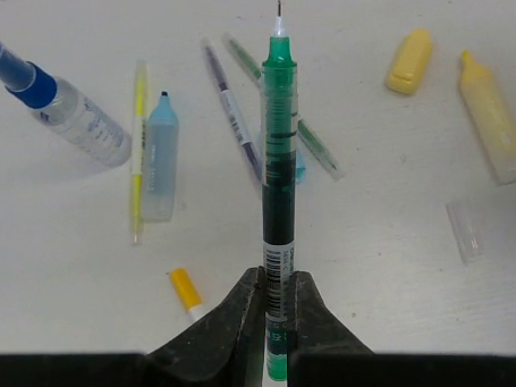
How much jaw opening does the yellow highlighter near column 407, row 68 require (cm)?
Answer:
2.2 centimetres.
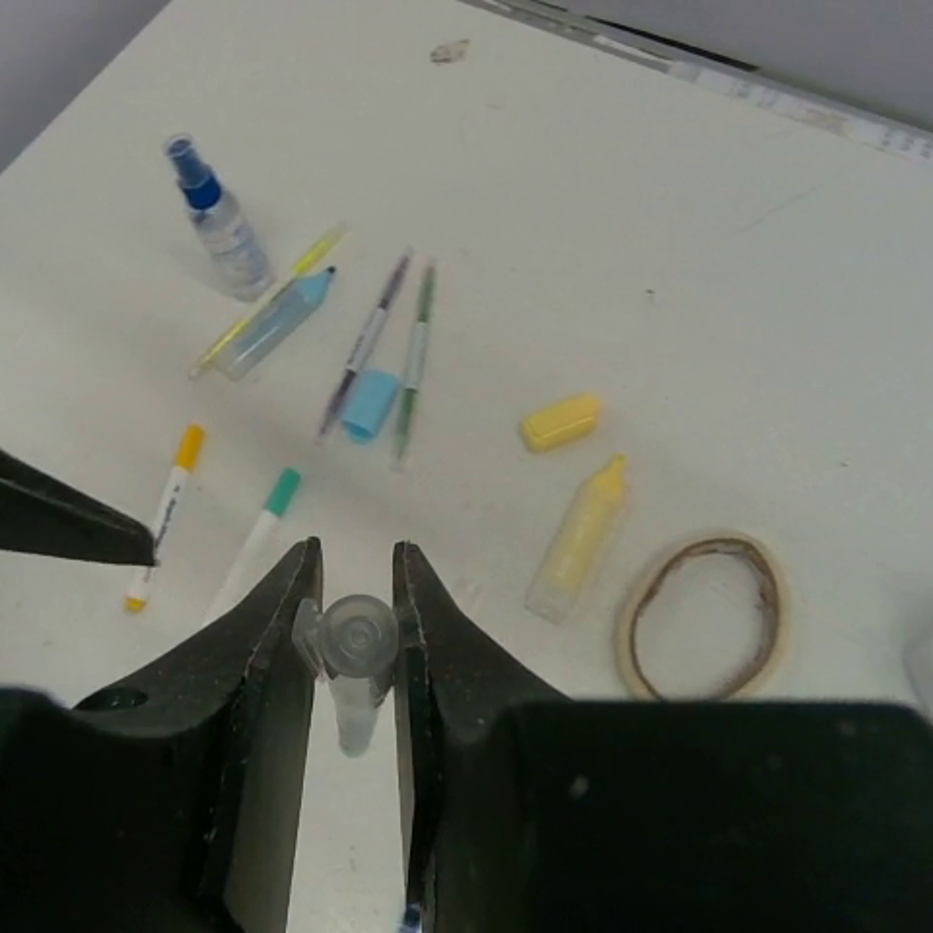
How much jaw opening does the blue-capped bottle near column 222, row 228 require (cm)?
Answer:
2.9 centimetres.
